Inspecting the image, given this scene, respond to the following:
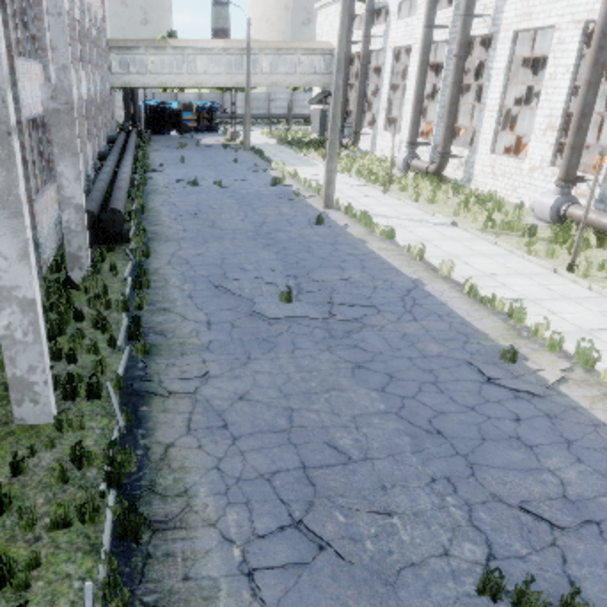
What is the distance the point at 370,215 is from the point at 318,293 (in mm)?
8115

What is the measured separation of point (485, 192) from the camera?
98.1 feet

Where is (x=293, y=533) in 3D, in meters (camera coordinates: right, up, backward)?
(-0.14, -2.77, -6.66)

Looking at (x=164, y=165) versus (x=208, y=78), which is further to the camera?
(x=208, y=78)

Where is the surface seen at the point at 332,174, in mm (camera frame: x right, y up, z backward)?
(1014, 5251, -24772)

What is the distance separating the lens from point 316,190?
28.9 m

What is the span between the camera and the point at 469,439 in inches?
356

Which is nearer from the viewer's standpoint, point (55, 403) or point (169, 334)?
point (55, 403)

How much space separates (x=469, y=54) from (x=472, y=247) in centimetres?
1735

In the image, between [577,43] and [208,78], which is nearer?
[577,43]

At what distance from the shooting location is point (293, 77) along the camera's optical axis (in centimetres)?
5168

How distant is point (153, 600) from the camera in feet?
18.2

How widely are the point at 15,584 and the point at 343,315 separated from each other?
30.7ft

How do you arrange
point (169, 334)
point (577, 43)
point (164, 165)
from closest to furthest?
point (169, 334) → point (577, 43) → point (164, 165)

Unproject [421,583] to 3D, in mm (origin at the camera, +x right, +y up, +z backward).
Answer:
(1245, -3050, -6194)

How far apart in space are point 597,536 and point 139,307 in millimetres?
9702

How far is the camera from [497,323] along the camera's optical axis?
13662 millimetres

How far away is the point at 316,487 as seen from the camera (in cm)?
758

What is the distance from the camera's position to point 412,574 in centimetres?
630

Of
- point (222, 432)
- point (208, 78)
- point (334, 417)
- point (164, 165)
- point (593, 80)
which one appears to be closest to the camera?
point (222, 432)

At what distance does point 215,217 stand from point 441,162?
14065mm

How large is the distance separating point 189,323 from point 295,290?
3459mm

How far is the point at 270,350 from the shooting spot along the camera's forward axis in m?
11.5
